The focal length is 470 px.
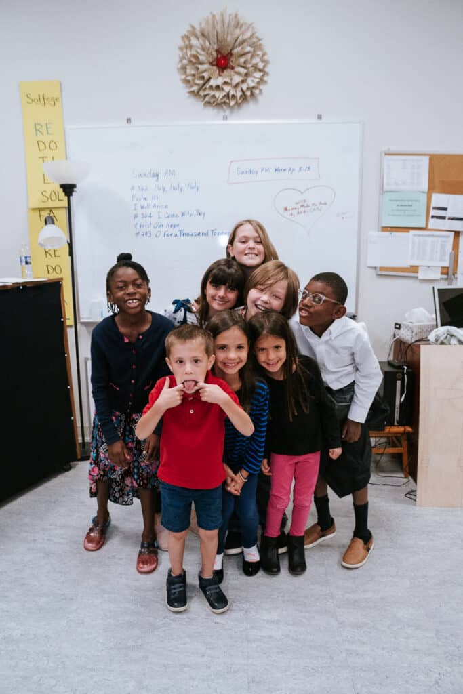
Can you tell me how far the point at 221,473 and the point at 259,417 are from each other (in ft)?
0.72

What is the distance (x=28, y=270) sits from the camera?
9.00ft

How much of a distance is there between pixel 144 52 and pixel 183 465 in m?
2.30

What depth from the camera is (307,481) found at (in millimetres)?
1689

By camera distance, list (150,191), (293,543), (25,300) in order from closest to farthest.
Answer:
(293,543) < (25,300) < (150,191)

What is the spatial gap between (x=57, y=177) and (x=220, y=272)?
1266mm

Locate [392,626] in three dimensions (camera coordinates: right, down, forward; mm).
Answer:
(503, 876, 1468)

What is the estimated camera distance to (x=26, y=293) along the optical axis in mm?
2260

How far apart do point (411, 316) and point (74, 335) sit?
1941mm

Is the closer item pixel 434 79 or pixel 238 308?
pixel 238 308

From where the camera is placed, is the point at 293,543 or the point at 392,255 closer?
the point at 293,543

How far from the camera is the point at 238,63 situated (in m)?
2.51

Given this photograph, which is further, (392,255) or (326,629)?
(392,255)

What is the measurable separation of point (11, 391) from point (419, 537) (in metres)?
1.92

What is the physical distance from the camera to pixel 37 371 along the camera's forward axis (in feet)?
7.65

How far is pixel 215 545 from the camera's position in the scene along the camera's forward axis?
157 centimetres

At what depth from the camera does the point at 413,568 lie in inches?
68.7

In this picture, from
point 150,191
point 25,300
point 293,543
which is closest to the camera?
point 293,543

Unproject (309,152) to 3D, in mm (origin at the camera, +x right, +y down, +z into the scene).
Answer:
(435, -1084, 2617)

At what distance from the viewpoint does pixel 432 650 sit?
4.52 ft

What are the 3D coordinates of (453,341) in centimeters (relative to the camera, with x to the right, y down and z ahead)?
(105, -3, 221)

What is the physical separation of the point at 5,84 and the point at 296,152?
168 centimetres

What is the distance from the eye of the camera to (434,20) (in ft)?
8.23
